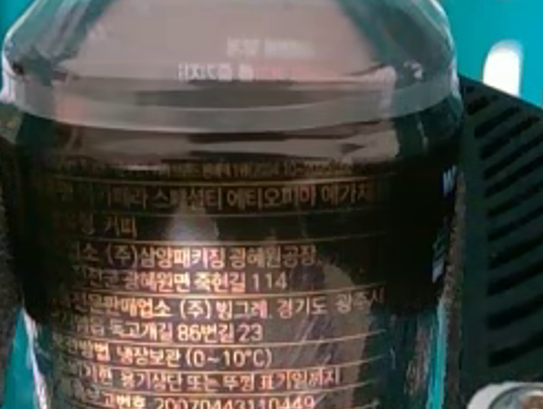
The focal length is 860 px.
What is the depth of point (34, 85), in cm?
10.3
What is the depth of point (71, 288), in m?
0.105
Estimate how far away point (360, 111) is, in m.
0.100
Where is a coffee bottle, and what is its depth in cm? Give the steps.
Location: (235, 257)
Endpoints: (5, 172), (460, 172)
Span in pixels = 460 − 5 = 455 px
True span ≈ 5.7 cm
Distance from the camera = focal length × true span / span in pixels = 860 × 5.7 / 455 = 10.8 cm
